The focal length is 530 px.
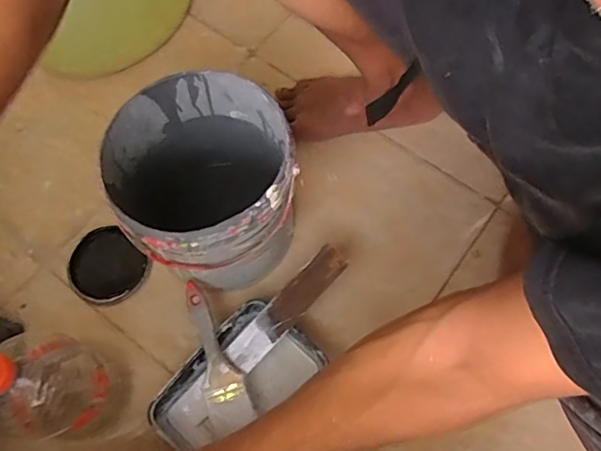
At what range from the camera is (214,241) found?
468 mm

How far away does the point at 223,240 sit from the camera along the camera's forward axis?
47.1cm

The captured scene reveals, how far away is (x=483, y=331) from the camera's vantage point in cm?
31.5

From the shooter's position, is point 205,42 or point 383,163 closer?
point 383,163

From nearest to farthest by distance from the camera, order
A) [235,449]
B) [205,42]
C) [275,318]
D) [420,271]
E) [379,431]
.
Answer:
[379,431]
[235,449]
[275,318]
[420,271]
[205,42]

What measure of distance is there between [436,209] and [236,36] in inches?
15.14

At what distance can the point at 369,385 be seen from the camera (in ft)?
1.203

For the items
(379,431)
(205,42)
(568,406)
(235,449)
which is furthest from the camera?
(205,42)

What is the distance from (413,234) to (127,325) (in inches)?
14.13

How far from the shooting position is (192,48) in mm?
759

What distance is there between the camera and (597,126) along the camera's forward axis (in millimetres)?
277

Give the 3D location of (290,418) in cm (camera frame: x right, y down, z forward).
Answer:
(-0.7, 14.5, 39.9)

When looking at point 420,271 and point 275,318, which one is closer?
point 275,318

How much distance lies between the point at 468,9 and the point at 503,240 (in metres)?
0.413

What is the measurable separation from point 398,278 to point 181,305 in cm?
25.8

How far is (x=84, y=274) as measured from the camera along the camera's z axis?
63.1 cm

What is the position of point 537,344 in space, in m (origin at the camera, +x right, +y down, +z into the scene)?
(0.127, 0.064, 0.284)

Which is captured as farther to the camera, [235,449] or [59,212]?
[59,212]

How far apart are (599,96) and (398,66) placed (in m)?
0.360

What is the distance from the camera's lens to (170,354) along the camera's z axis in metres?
0.611

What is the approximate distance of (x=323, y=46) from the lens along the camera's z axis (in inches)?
29.70

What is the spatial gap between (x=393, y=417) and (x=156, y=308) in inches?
13.93

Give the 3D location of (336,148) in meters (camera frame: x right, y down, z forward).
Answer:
(0.046, -0.100, 0.689)
